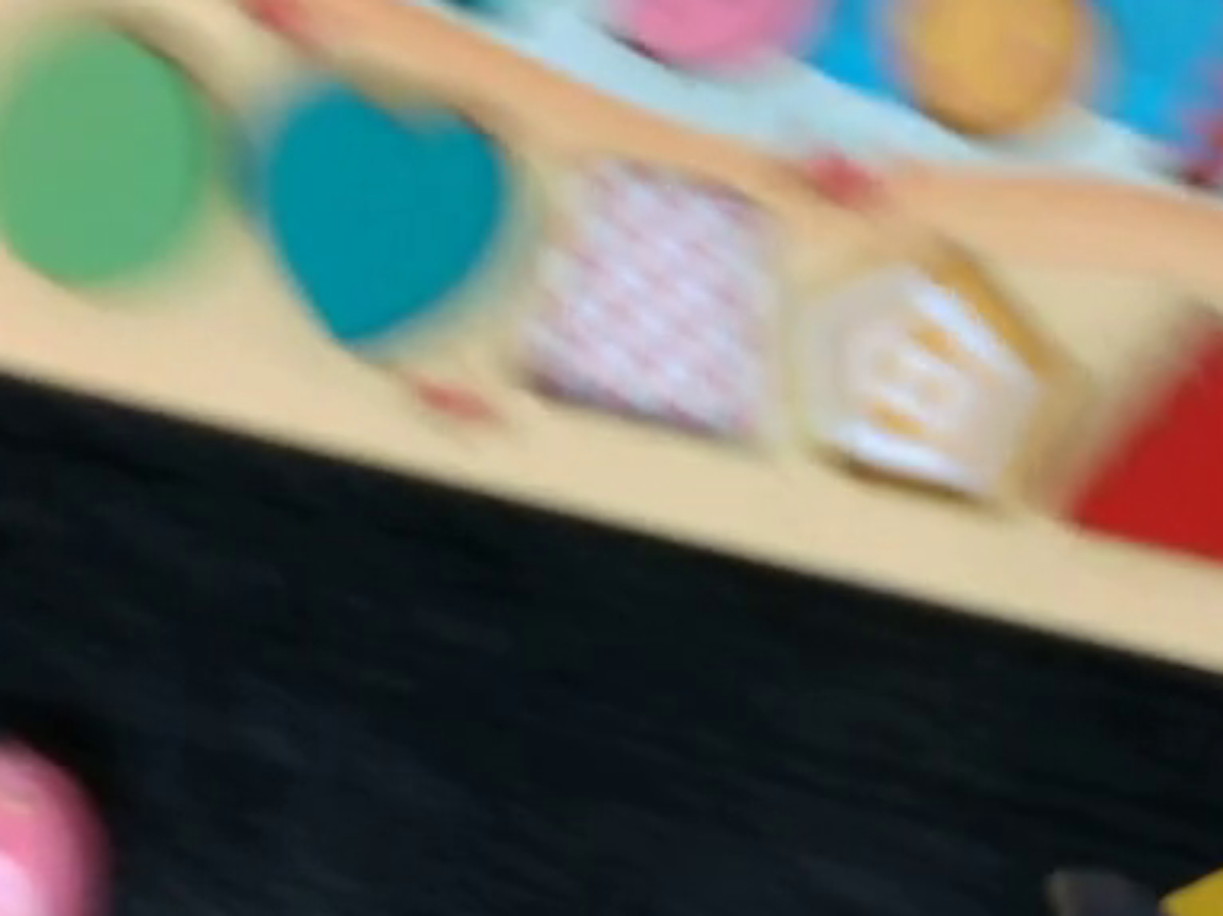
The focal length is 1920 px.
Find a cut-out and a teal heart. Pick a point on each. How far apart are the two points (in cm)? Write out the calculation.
Cut-out: at (649, 330), depth: about 27.0 cm
Teal heart: at (387, 202), depth: about 26.0 cm
Gap in the image plane: about 3.9 cm
Depth gap = 27.0 - 26.0 = 1.0 cm
Straight-line distance = sqrt(gap in the image plane^2 + depth gap^2) = sqrt(3.9^2 + 1.0^2) = 4.0 cm
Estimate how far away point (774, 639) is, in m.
0.267
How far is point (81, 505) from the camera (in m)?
0.266
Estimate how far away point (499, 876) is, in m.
0.267
